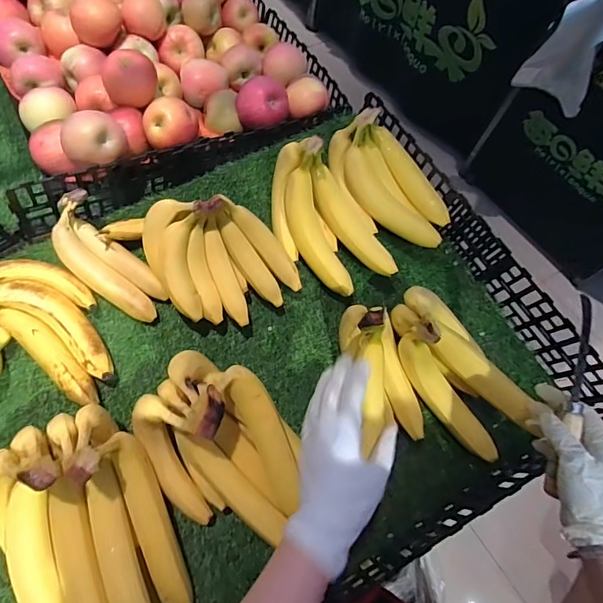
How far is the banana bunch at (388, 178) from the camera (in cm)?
66.7
